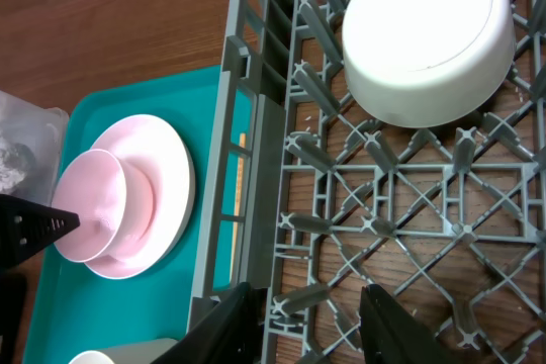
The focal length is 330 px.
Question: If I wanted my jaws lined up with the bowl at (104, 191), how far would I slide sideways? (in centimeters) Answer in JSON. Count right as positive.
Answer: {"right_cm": -24.2}

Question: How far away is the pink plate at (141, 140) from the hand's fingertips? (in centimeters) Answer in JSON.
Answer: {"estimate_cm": 36.8}

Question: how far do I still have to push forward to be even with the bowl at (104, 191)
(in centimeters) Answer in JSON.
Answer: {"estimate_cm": 27.2}

